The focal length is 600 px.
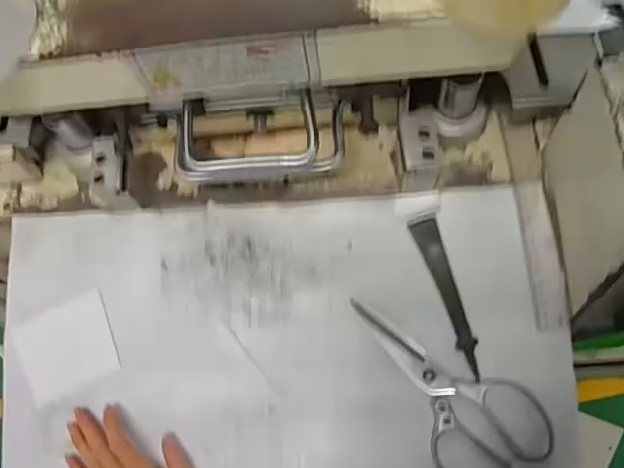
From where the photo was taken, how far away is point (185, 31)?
1.233 ft

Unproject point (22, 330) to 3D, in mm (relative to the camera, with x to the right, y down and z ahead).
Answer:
(-278, 105, 538)

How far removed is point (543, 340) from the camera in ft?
1.630

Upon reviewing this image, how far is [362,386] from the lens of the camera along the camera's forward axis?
19.72 inches

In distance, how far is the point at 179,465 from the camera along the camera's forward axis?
0.482 m

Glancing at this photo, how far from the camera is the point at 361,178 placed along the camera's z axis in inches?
22.46

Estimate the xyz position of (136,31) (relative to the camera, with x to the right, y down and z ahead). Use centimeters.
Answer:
(-11.9, -13.4, 37.8)

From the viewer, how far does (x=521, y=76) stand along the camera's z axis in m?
0.505

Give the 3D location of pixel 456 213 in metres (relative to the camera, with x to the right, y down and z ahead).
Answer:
(0.132, -0.016, 0.541)

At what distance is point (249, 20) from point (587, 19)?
0.352 m

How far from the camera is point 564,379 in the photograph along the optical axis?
1.582ft

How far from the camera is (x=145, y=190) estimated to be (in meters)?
0.576

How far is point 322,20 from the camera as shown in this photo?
37.0 centimetres
